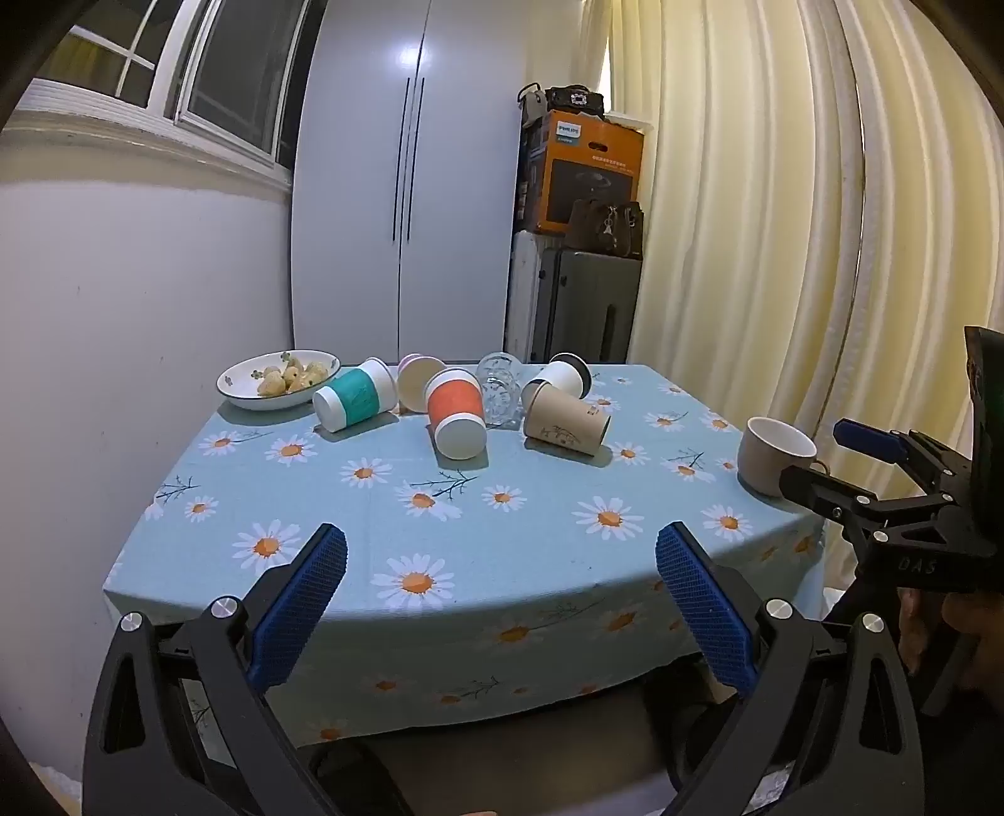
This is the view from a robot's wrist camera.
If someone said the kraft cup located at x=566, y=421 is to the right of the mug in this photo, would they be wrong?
Yes.
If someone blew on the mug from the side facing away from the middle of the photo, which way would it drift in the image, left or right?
Left.
